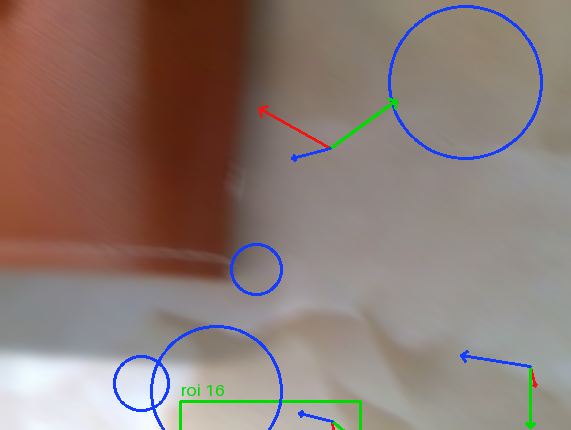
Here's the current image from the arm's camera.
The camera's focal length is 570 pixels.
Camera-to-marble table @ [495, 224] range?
Approximately 78 mm
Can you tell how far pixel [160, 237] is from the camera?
Approximately 79 mm
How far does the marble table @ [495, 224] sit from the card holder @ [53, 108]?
Approximately 69 mm
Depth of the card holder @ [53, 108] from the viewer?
Approximately 88 mm
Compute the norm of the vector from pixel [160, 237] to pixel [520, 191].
Approximately 50 mm
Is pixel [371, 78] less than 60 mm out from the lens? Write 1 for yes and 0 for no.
0
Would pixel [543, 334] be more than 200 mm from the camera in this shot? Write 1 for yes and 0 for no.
0
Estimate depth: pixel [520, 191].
Approximately 77 mm
